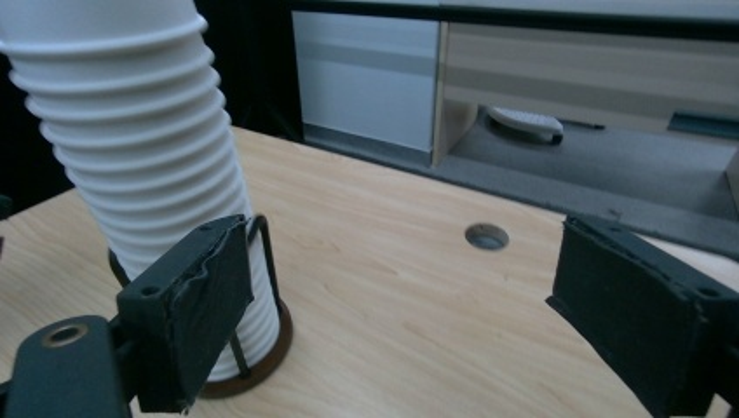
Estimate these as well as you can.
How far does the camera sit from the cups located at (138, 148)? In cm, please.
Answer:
Along the camera's viewing axis, the cups located at (138, 148) is 18.2 cm out.
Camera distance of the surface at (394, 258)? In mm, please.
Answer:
From the viewpoint of this photo, the surface at (394, 258) is 405 mm away.
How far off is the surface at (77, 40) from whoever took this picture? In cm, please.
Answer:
The distance between the lens and the surface at (77, 40) is 15.4 cm.
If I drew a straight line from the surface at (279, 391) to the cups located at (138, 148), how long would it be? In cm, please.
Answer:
The actual distance between the surface at (279, 391) and the cups located at (138, 148) is close to 20.4 cm.
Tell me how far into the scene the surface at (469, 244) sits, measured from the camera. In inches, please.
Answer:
Looking through the camera, the surface at (469, 244) is about 16.5 in away.
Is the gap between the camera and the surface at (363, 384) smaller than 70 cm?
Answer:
Yes
